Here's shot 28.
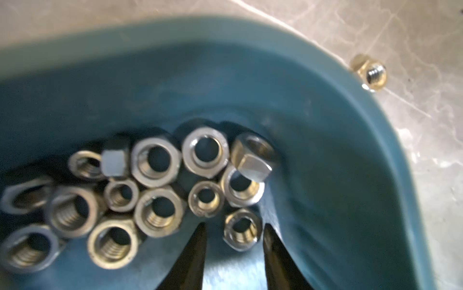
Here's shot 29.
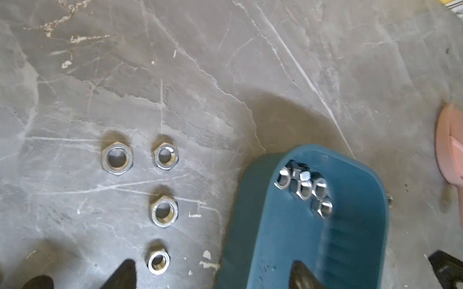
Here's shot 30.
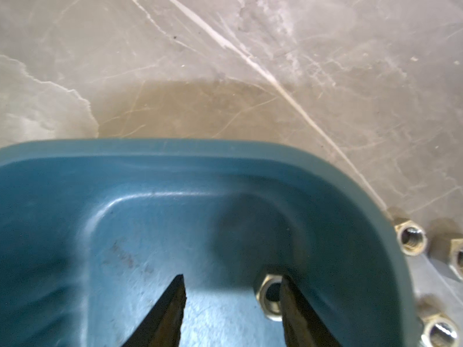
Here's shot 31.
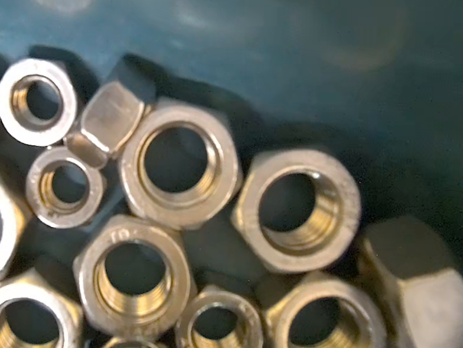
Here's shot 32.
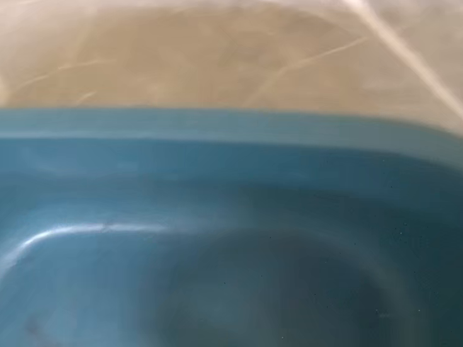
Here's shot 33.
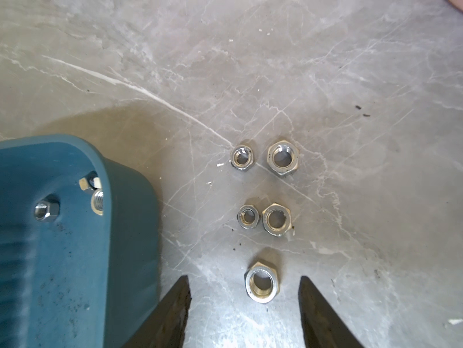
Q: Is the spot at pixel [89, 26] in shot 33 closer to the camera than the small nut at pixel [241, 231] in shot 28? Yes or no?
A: No.
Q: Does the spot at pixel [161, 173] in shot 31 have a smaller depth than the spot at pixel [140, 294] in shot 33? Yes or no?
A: Yes.
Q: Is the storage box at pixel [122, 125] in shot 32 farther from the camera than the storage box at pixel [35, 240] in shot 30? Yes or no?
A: No.
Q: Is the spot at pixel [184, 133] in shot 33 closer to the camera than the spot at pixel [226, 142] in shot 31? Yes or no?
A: No.
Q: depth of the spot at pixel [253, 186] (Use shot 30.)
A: 12.1 cm.
